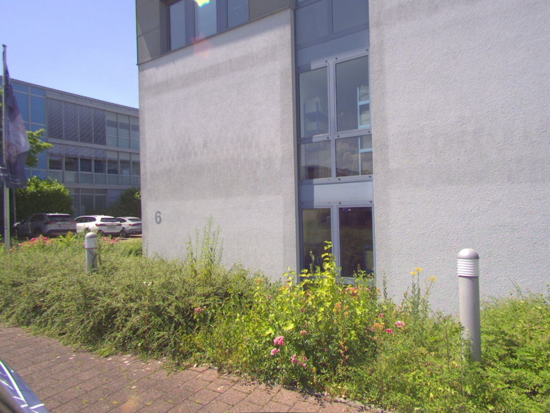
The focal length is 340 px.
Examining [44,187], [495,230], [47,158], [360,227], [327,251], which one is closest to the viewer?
[495,230]

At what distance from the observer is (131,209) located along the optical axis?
3041 centimetres

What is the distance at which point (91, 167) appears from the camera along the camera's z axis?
35615 mm

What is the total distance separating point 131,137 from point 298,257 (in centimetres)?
3121

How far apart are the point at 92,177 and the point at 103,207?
2.82 metres

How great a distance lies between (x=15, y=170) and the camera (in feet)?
33.6

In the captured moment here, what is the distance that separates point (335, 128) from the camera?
25.4ft

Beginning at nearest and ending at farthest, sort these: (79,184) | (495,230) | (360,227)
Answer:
(495,230), (360,227), (79,184)

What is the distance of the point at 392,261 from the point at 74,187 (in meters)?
30.6

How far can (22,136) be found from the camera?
34.2 ft

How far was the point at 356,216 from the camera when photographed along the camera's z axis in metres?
10.7

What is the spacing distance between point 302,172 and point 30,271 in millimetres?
5743

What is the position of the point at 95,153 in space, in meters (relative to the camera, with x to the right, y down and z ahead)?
(-16.36, -4.72, 31.70)

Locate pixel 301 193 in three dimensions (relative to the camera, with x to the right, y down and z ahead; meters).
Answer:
(0.64, -0.31, 8.24)

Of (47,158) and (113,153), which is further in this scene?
(113,153)

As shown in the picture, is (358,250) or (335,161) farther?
(358,250)

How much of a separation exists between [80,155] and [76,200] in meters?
3.95

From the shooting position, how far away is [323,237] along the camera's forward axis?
8549 mm

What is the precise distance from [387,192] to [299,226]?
7.32 ft

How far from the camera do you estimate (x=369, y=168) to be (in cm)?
752

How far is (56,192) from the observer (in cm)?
2505

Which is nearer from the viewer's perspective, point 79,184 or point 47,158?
point 47,158

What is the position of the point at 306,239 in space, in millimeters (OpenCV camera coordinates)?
(812, 789, 8580)
